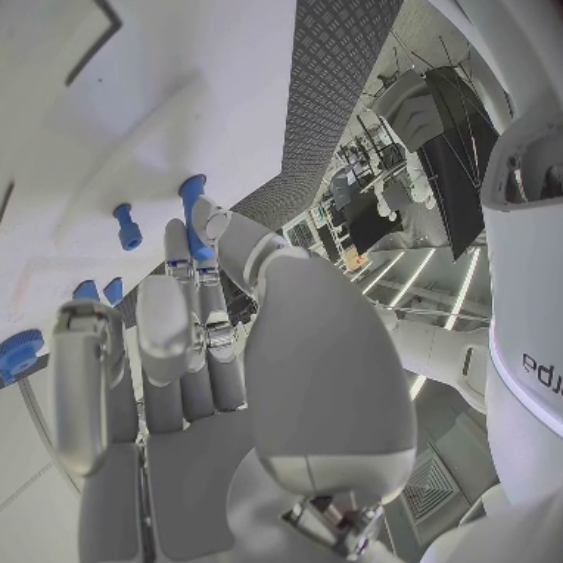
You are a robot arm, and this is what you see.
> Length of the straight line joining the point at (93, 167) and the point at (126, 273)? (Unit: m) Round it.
0.14
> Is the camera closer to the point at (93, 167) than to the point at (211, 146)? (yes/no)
yes
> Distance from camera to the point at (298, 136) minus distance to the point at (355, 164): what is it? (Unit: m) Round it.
-2.12
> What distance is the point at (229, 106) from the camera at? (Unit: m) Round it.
0.09
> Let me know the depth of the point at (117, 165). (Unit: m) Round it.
0.07
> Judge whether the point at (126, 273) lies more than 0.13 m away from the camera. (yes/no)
yes
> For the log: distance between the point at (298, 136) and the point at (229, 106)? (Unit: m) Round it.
0.11
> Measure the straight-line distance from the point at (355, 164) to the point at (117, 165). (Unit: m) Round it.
2.72
